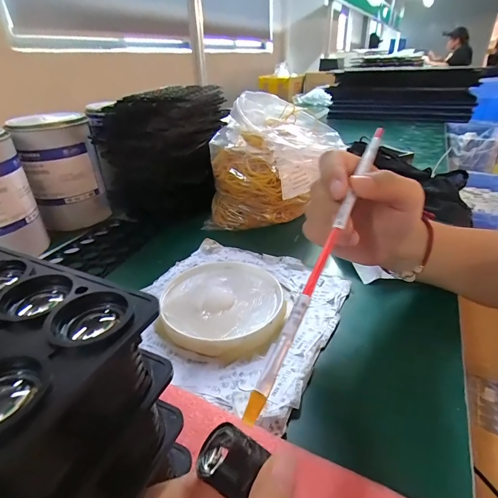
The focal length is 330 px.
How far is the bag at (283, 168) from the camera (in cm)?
46.4
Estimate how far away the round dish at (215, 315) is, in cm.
32.3
